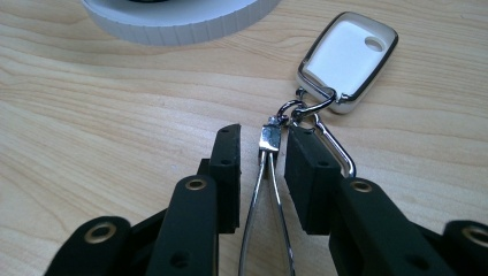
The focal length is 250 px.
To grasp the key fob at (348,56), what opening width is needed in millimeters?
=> 38 mm.
